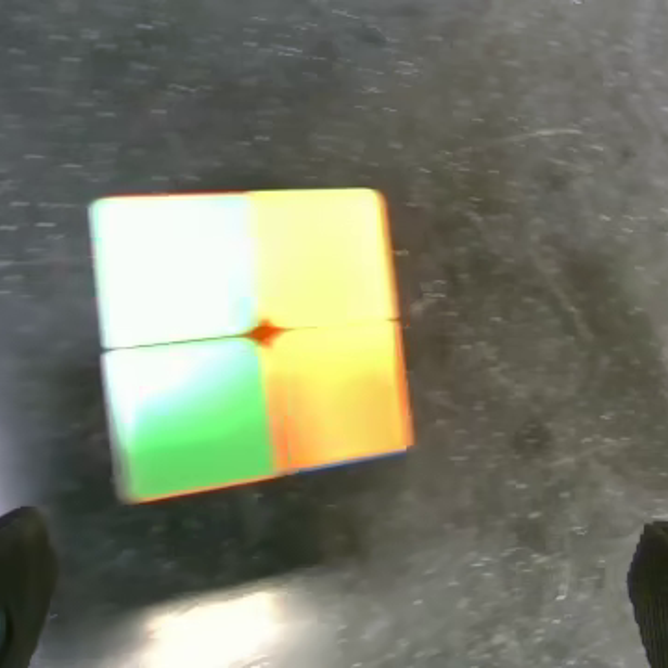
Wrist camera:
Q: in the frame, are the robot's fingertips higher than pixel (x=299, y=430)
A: no
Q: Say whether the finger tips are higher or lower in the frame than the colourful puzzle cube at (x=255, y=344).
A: lower
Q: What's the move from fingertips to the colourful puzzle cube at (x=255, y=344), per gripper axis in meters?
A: 0.016 left, 0.024 up, 0.017 forward
